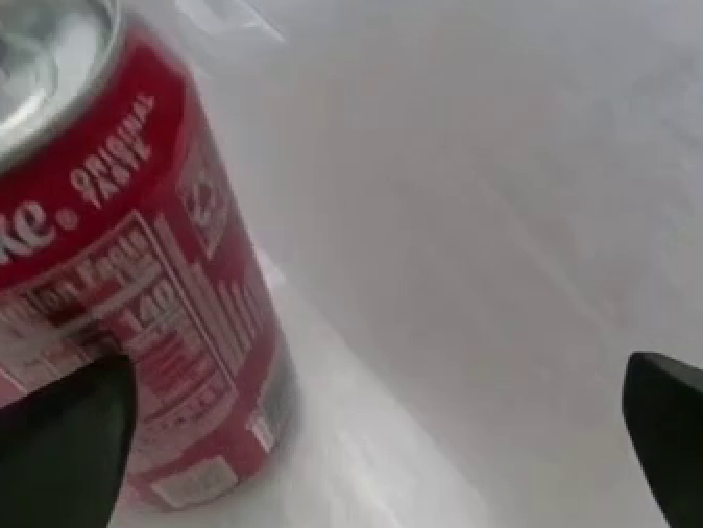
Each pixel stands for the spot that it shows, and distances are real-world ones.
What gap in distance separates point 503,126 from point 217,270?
0.150 metres

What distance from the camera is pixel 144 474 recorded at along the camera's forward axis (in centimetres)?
14.5

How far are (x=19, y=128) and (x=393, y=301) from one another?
5.20 inches

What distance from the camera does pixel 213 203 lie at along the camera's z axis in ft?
0.375

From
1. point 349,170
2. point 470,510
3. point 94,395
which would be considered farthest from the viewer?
point 349,170

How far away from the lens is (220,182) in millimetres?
118

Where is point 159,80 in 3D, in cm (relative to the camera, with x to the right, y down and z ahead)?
(-2.8, -2.7, 9.9)

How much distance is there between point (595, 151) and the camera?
227 millimetres

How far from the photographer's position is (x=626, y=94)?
0.240 m

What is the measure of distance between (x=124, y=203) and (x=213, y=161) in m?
0.025

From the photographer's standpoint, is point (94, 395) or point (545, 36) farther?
point (545, 36)

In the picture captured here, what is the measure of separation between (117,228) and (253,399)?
0.209 feet

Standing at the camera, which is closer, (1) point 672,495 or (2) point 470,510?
(1) point 672,495

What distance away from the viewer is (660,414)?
100mm

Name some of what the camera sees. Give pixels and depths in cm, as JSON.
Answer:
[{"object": "Coke can", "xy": [15, 230], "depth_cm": 8.8}]

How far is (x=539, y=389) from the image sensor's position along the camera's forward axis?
0.182m

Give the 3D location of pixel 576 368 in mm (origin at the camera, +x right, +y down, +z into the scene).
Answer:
(61, 28, 185)

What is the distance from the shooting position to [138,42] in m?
0.098
